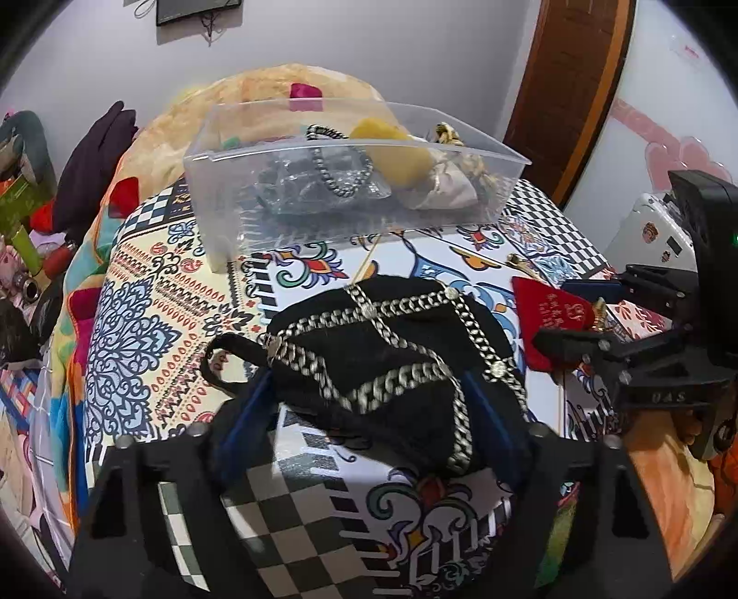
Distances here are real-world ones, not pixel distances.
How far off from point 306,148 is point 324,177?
2.3 centimetres

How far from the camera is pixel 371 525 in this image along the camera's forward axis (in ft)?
0.285

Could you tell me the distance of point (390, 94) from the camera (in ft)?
4.476

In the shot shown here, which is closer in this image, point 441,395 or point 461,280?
point 441,395

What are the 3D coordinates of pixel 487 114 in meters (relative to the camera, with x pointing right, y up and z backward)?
(0.901, 1.402, -1.704)

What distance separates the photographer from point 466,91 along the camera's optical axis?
1487 millimetres

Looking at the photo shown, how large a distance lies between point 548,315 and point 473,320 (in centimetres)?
7.6

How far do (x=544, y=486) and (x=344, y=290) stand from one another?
0.112m

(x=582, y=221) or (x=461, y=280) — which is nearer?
(x=461, y=280)

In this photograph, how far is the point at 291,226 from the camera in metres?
0.170

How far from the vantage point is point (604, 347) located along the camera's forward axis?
10.9 centimetres

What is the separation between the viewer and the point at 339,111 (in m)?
0.255

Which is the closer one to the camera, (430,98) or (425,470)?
(425,470)

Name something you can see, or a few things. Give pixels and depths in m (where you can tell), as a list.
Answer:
- beige cushion [283, 91]: 0.510 m
- patterned tablecloth [161, 295]: 0.143 m
- wooden door [567, 87]
- clear plastic bin [350, 184]

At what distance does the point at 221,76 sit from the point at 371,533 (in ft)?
5.155

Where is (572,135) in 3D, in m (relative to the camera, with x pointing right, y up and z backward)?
(1.318, 1.057, -1.261)

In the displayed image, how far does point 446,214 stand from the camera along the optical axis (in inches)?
8.47

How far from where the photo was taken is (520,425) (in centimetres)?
7.1
